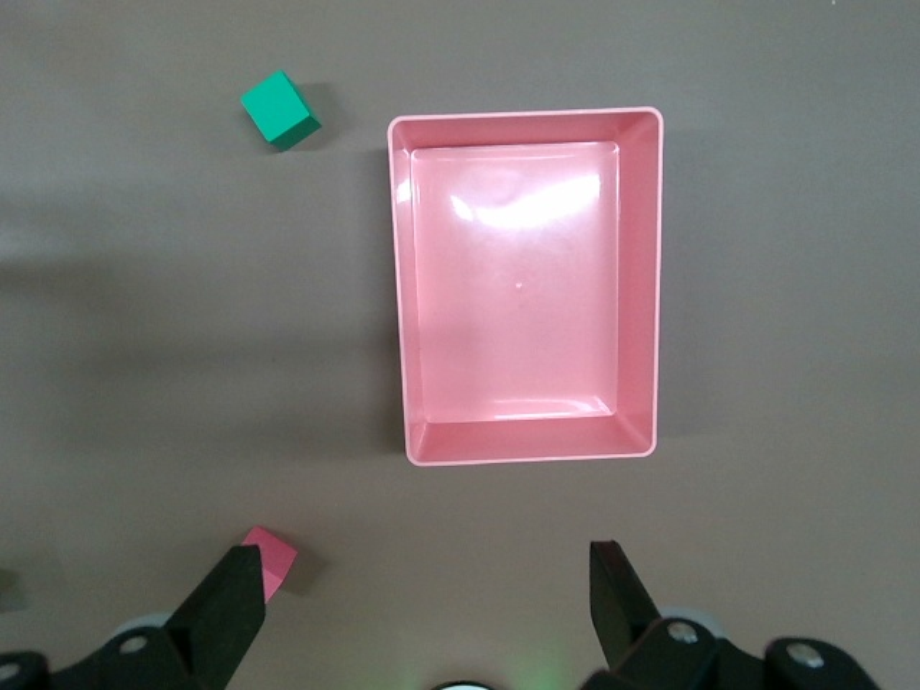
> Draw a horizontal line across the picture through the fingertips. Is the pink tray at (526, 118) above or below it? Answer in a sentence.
In the picture, the pink tray at (526, 118) is above the fingertips.
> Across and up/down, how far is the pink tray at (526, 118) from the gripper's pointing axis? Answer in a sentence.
The sideways and vertical offset from the gripper's axis to the pink tray at (526, 118) is 7.1 cm to the right and 22.4 cm up.
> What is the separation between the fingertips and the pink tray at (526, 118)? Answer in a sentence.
The distance separating the pink tray at (526, 118) from the fingertips is 42.8 cm.
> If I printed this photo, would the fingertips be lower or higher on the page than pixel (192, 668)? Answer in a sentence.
The fingertips are higher in the photo.
